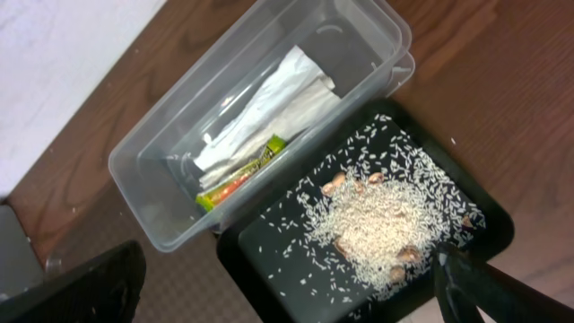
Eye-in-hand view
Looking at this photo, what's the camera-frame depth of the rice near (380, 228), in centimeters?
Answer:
~32.8 centimeters
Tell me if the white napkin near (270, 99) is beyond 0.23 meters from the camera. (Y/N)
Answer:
Y
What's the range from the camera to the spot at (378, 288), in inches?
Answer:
~12.9 inches
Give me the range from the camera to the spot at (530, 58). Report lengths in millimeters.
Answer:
~291 millimeters
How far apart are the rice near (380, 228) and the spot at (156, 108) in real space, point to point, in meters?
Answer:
~0.280 meters
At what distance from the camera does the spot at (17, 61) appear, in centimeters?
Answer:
~36.7 centimeters
